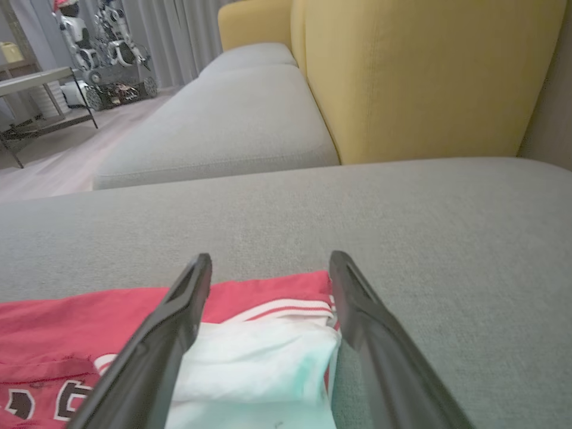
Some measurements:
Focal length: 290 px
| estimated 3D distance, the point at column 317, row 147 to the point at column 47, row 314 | 544 mm |
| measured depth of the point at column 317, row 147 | 640 mm |
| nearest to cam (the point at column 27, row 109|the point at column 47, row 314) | The point at column 47, row 314 |
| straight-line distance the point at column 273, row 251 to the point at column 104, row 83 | 3491 mm |
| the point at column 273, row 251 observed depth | 280 mm |
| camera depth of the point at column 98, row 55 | 3074 mm |
